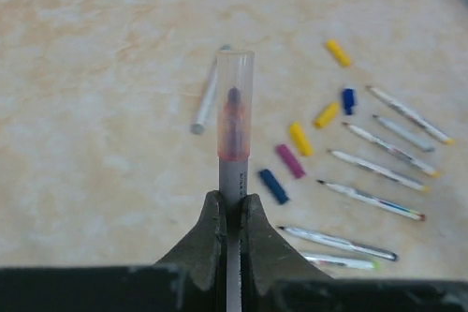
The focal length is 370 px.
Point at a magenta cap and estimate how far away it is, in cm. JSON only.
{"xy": [283, 150], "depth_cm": 39.8}
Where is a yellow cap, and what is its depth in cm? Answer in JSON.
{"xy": [298, 134], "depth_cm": 41.1}
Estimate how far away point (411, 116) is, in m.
0.477
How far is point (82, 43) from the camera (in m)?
0.390
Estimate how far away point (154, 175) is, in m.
0.356
